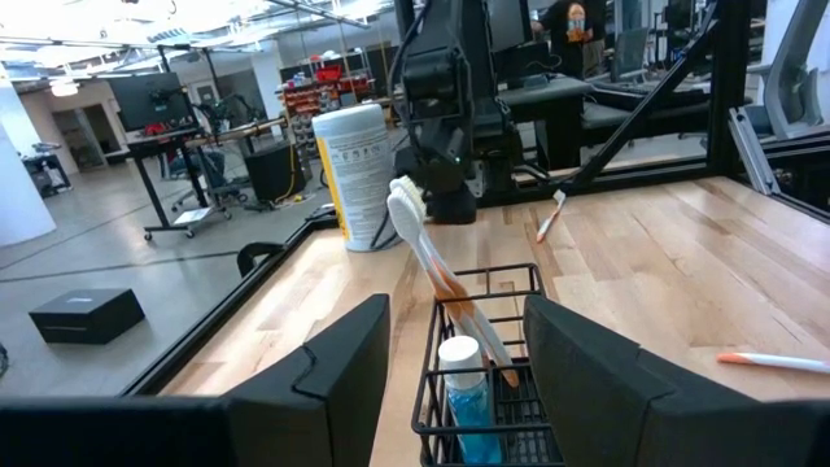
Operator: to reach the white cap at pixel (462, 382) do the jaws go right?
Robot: yes
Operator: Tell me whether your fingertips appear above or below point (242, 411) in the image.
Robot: above
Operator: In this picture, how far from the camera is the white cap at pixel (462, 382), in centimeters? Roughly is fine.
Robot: approximately 23 cm
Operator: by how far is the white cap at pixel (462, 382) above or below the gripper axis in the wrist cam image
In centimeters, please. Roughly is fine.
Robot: down: 10 cm
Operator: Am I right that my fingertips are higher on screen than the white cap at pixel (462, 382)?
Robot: yes
